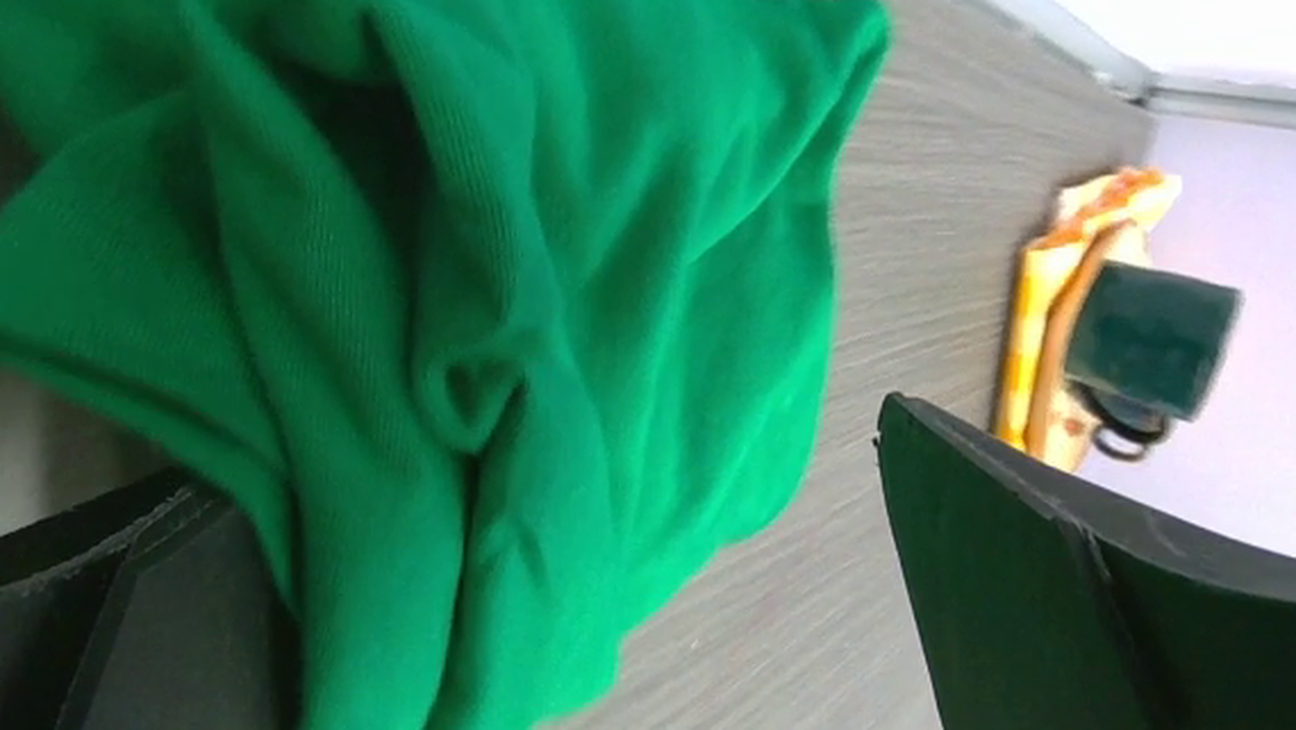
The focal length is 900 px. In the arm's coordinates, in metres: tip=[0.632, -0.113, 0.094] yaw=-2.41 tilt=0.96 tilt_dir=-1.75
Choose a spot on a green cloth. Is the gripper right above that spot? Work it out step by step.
Green cloth: at (437, 114)
Going straight down, the gripper lands at: (589, 386)
Error right in the image ≈ -0.034 m
Error up in the image ≈ 0.051 m
Image right, in the arm's axes = (cos(yaw), sin(yaw)) = (cos(-2.41), sin(-2.41)) = (-0.744, -0.668)
Image up, in the arm's axes = (-sin(yaw), cos(yaw)) = (0.668, -0.744)
Move = error right * image right + error up * image up = -0.034 * (-0.744, -0.668) + 0.051 * (0.668, -0.744) = (0.059, -0.015) m
Goal = tip + move = (0.632, -0.113) + (0.059, -0.015) = (0.691, -0.128) m
Distance to move = sqrt(0.059^2 + (-0.015)^2) = 0.061 m
Lined up (within 0.02 m)? 0.061 >= 0.02, so no
